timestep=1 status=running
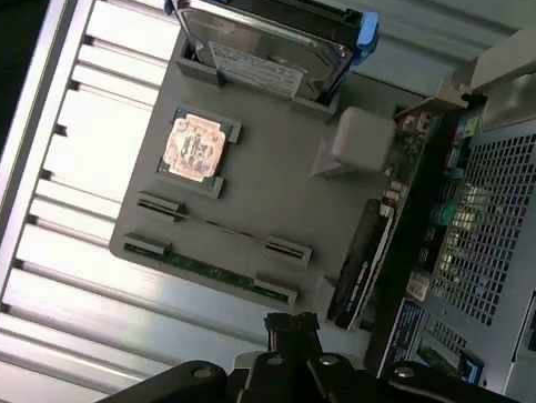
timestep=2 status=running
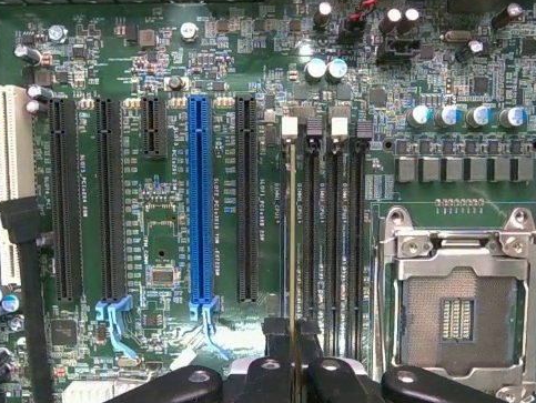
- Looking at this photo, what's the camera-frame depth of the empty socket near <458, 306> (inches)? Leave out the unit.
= 7.8
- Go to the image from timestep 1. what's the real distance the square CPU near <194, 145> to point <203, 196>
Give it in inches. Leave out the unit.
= 1.7
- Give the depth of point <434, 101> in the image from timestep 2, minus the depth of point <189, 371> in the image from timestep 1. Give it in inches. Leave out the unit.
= 3.6
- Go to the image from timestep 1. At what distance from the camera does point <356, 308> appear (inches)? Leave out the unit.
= 11.6
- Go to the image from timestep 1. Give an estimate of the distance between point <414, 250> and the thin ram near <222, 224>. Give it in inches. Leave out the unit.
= 6.3
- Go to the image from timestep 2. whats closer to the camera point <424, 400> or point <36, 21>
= point <424, 400>
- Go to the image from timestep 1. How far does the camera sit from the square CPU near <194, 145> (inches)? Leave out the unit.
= 13.7
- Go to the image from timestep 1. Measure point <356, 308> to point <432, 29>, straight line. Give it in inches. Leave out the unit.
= 9.8
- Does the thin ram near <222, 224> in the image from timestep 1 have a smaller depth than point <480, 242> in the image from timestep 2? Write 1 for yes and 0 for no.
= 0
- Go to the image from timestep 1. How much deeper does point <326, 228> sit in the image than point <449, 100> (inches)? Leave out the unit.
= 4.5
